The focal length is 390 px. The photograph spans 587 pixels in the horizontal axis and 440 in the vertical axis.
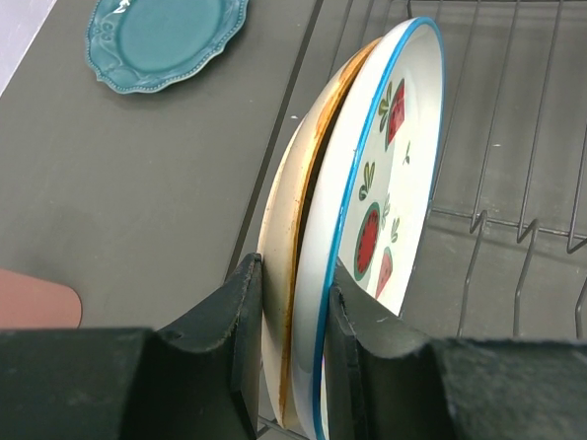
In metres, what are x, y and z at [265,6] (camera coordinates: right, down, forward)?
(-0.030, -0.233, 0.414)

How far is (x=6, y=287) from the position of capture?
29.7 centimetres

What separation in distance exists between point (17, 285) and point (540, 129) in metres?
0.442

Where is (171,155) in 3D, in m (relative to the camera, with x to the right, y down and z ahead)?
(-0.126, -0.067, 0.395)

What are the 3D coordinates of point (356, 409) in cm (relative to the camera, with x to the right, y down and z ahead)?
(1.1, 3.2, 6.4)

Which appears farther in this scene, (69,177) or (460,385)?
(69,177)

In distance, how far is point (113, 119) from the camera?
0.428m

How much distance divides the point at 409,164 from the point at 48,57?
498 millimetres

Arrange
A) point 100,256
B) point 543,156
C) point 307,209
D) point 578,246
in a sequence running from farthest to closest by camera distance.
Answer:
point 100,256 > point 543,156 > point 578,246 > point 307,209

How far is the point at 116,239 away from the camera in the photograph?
38.6 cm

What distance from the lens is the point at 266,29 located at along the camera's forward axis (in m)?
0.406

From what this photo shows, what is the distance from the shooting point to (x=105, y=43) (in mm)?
440

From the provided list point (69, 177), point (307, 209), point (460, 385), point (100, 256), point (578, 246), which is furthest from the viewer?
point (69, 177)

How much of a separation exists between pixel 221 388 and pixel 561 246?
11.90 inches

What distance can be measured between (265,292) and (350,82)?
0.252ft

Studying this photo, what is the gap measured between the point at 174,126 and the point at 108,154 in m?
0.083

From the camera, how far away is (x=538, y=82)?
0.317 meters

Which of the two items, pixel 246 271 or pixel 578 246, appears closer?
pixel 246 271

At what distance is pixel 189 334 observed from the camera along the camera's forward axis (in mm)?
74

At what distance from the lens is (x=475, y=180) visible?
12.23 inches

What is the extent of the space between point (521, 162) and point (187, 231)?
0.966 ft

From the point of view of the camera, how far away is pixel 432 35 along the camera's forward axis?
0.568ft

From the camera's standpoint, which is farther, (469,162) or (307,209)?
(469,162)
